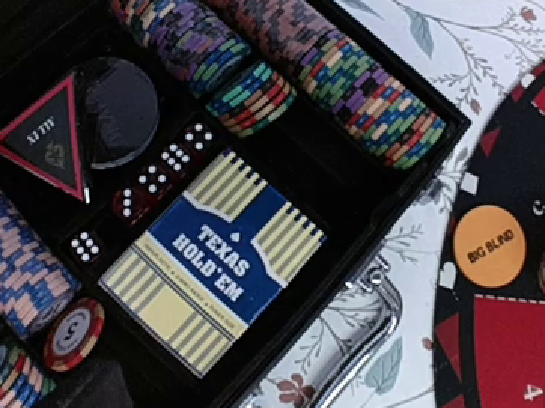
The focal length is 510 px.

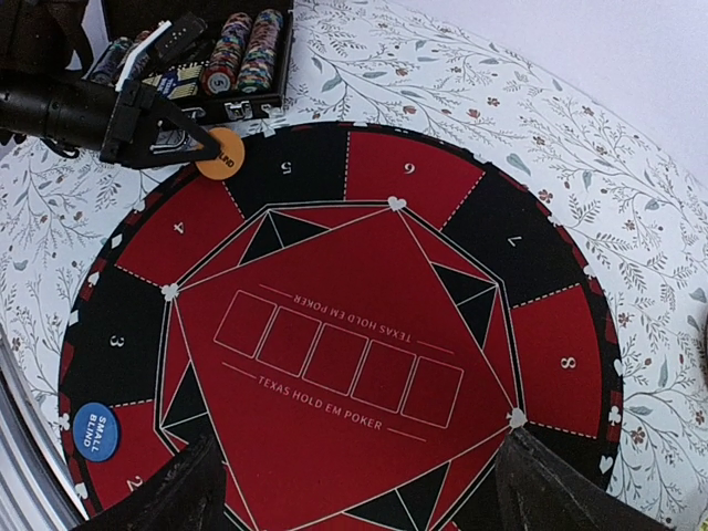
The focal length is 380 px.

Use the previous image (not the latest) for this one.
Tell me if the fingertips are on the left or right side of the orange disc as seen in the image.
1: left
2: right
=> 1
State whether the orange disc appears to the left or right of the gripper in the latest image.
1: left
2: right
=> 1
